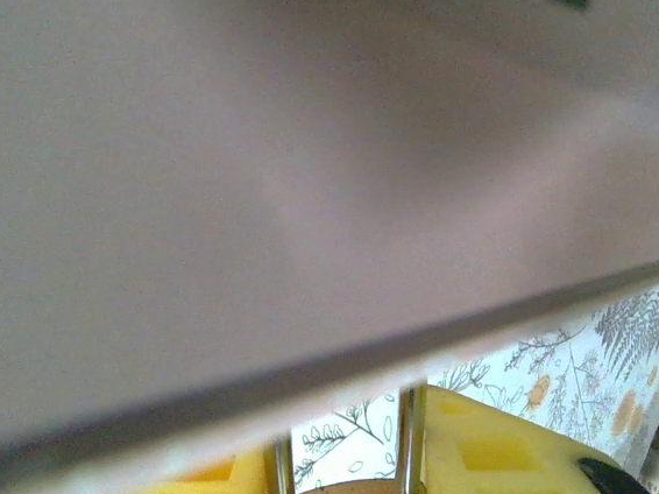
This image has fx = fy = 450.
Operator: The spot at 601,471 and the spot at 361,143: which of them is farther from the lens?
Robot: the spot at 361,143
Operator: Am I right that the spot at 193,161 is closer to the camera than the spot at 380,444, or not? (yes/no)
Robot: yes
Operator: The spot at 210,274 — depth?
Robot: 104 millimetres
Operator: Estimate the distance that separates the spot at 193,161 and the spot at 210,274.
Robot: 26 millimetres
Operator: Relative to the camera, is the spot at 552,27 farther off than the spot at 459,159? (yes/no)
Robot: yes
Operator: Measure the spot at 601,471 to the spot at 380,444, straight line.
Robot: 116 millimetres
Operator: What's the as-the-crow-flies distance from the spot at 361,143 to the spot at 459,159?
Robot: 42 millimetres
